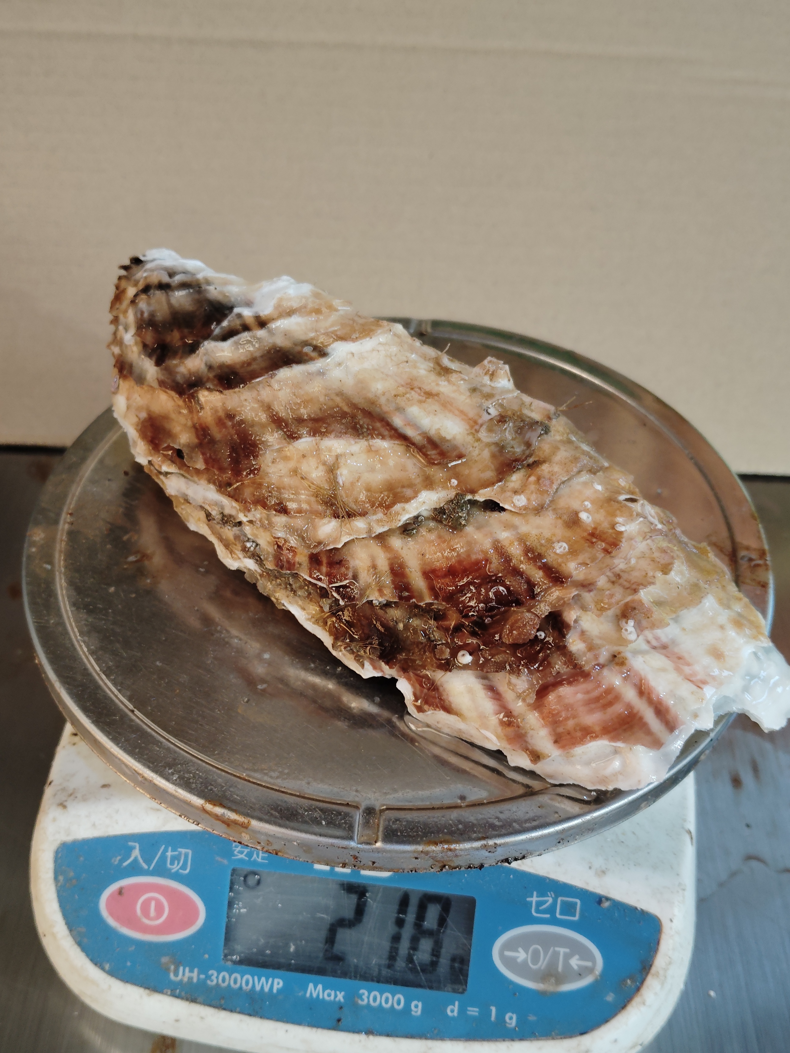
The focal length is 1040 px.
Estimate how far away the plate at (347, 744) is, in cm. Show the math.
Edges: (23, 594), (770, 594)
True size ≈ 17.5 cm
Apparent size = 770 − 23 = 747 px
Depth = focal length × true size / apparent size = 1040 × 17.5 / 747 = 24.4 cm
